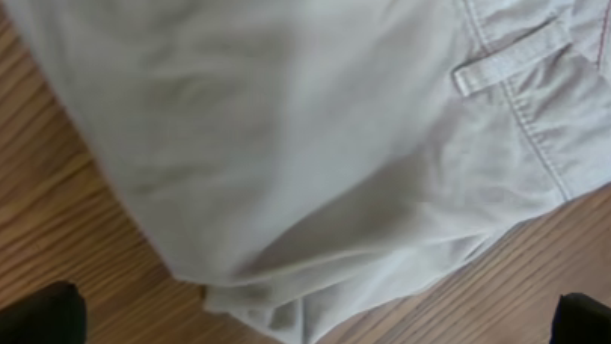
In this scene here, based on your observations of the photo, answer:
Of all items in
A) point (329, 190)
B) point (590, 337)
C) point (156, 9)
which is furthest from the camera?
point (329, 190)

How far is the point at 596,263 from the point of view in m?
0.322

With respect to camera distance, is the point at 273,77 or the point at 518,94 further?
the point at 518,94

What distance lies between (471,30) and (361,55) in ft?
0.185

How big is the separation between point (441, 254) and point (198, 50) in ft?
0.551

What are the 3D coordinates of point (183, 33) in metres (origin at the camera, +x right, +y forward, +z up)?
(-0.039, 0.156, 0.044)

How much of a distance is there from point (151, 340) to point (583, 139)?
0.252 m

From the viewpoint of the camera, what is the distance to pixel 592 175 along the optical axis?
0.693 feet

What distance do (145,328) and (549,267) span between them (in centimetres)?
25.4

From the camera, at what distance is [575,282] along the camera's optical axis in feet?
1.069

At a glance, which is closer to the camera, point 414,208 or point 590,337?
point 590,337

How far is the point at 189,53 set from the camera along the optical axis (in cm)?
15.9

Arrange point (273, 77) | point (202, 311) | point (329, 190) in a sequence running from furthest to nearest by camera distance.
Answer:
point (202, 311) → point (329, 190) → point (273, 77)

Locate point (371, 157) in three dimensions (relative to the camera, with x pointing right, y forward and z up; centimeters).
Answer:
(2.8, 20.2, 0.6)

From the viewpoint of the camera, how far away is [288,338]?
0.824 ft

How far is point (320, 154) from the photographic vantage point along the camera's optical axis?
7.54 inches

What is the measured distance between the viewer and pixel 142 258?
0.891 ft

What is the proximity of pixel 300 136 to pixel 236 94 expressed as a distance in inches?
1.20

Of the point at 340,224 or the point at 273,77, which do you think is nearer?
the point at 273,77

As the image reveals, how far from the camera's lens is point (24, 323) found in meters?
0.081

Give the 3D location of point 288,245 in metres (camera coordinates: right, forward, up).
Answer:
(-0.007, 0.201, -0.029)

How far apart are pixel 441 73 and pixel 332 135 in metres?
0.058

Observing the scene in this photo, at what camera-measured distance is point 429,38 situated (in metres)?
0.201
